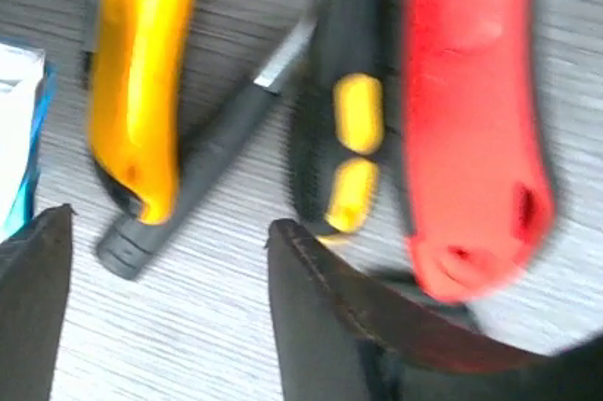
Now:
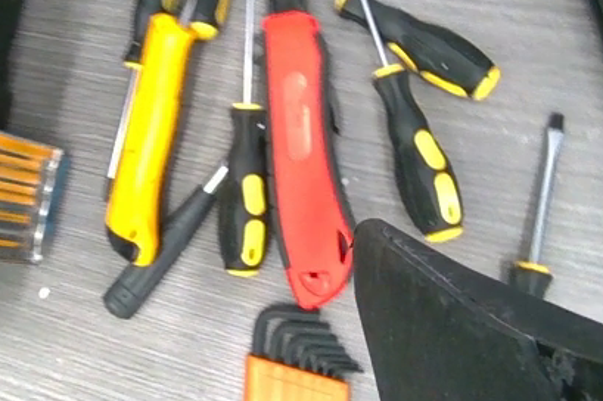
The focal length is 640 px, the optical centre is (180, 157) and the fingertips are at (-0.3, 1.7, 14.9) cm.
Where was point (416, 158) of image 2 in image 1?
out of view
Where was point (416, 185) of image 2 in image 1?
out of view
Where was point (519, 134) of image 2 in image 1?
out of view
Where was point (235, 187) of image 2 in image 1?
[320, 100]
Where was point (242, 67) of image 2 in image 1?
out of view
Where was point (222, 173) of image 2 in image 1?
[296, 47]
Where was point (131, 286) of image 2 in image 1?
[138, 239]
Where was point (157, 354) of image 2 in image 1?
[184, 323]
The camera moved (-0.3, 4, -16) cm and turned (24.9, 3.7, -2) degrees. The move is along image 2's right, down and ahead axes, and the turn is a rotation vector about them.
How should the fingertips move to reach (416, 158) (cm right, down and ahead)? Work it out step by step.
In image 1: out of view, so can't triangulate
Estimated depth ≈ 29.6 cm
Right of the camera = (x − centre x) × depth / focal length = (416 − 180) × 29.6 / 640 = 10.9 cm
Down from the camera = (y − centre y) × depth / focal length = (158 − 157) × 29.6 / 640 = 0.0 cm
From the fingertips = (right, down, depth) − fingertips = (10.9, 0.0, 29.6) − (-0.3, 1.7, 14.9) = (11.2, -1.7, 14.7) cm
Is that point where the fingertips would close? no
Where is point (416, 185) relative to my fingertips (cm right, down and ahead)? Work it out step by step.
In image 1: out of view, so can't triangulate
Estimated depth ≈ 29.5 cm
Right of the camera = (x − centre x) × depth / focal length = (416 − 180) × 29.5 / 640 = 10.9 cm
Down from the camera = (y − centre y) × depth / focal length = (185 − 157) × 29.5 / 640 = 1.3 cm
From the fingertips = (right, down, depth) − fingertips = (10.9, 1.3, 29.5) − (-0.3, 1.7, 14.9) = (11.2, -0.4, 14.6) cm
Is that point where the fingertips would close? no
